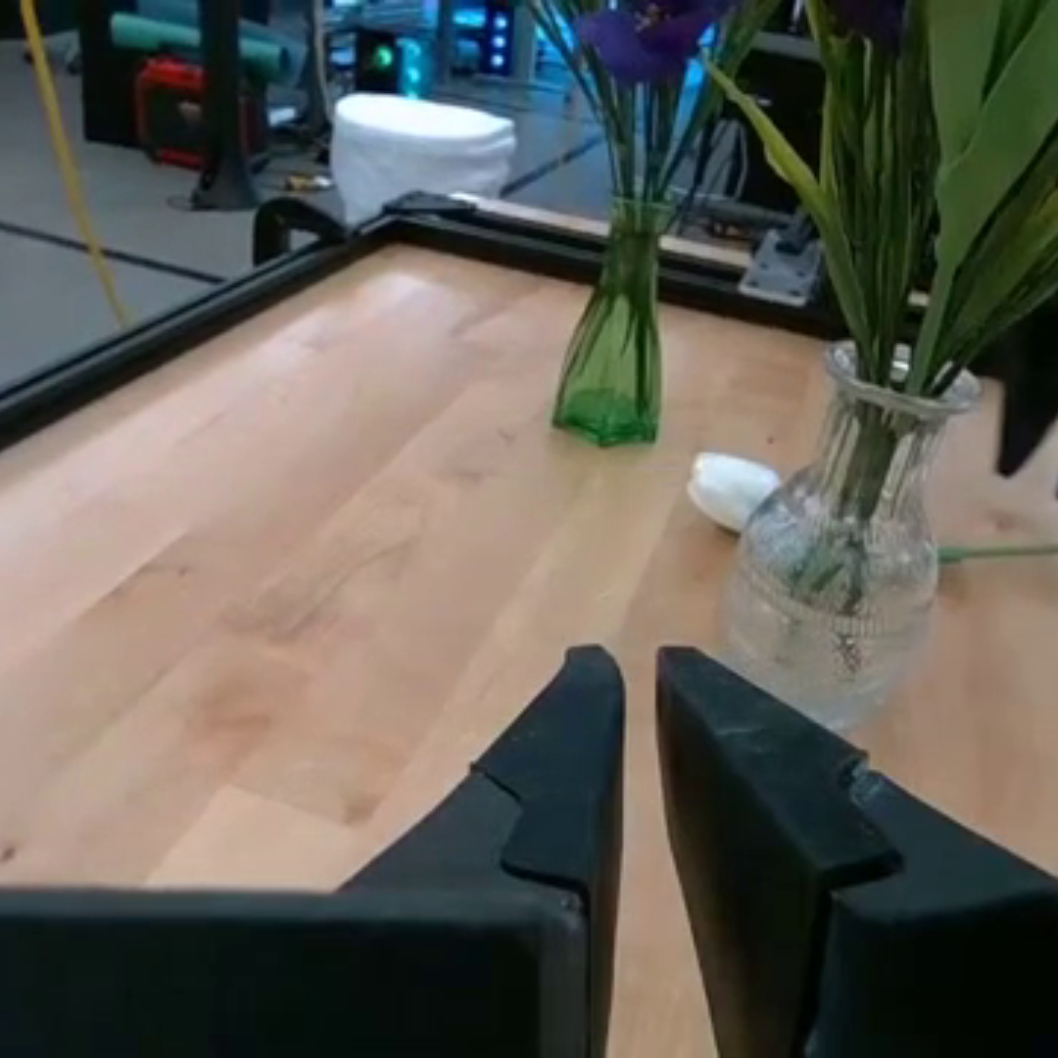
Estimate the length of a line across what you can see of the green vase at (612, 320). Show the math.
Actual span ~ 12.7 cm
Edges: (605, 445), (619, 201)
Span in the image = sqrt((619 - 605)**2 + (445 - 201)**2) = 244 px
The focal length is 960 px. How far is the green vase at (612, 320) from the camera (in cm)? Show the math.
Distance from the camera = focal length * actual span / span in the image = 960 * 12.7 / 244 = 50.0 cm
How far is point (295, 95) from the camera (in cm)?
429.4
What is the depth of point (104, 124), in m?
4.233
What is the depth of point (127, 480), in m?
0.440
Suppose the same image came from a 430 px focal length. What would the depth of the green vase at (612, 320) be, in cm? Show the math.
Distance from the camera = focal length * actual span / span in the image = 430 * 12.7 / 244 = 22.4 cm
